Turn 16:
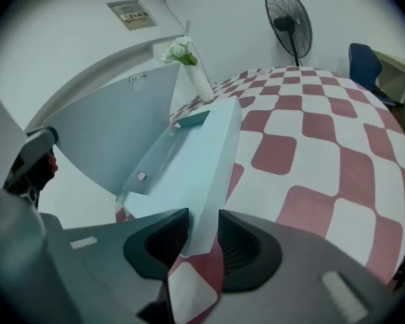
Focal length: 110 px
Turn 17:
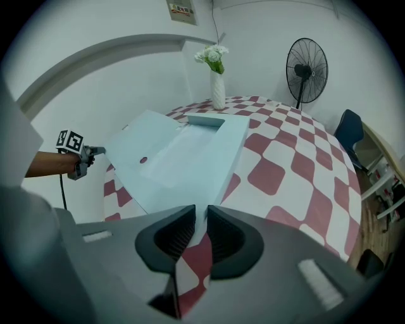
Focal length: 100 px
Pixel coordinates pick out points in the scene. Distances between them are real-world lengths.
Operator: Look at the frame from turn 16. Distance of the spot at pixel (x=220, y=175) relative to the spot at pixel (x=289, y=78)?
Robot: approximately 0.462 m
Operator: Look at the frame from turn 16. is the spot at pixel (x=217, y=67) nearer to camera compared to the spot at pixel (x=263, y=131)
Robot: no
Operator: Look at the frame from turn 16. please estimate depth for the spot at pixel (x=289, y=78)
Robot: approximately 0.269 m
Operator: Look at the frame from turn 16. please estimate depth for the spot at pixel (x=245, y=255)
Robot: approximately 0.063 m
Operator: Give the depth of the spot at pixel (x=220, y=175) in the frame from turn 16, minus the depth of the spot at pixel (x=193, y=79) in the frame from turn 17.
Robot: -0.913 m
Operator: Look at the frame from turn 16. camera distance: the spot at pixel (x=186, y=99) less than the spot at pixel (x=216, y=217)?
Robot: no
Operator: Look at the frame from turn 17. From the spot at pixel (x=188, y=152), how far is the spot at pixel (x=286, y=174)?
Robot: approximately 0.251 m
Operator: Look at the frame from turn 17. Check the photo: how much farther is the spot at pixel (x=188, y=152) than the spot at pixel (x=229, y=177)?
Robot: approximately 0.094 m
